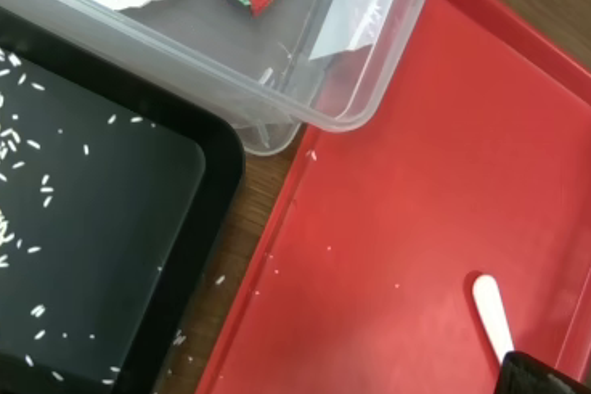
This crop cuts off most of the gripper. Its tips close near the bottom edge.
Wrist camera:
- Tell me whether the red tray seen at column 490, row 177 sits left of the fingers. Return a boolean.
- False
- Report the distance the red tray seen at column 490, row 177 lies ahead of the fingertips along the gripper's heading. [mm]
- 279 mm
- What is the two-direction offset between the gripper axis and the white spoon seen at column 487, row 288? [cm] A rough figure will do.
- 17 cm right; 15 cm down
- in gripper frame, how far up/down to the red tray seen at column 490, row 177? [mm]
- 85 mm down
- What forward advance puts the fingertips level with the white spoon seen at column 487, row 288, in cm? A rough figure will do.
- 24 cm
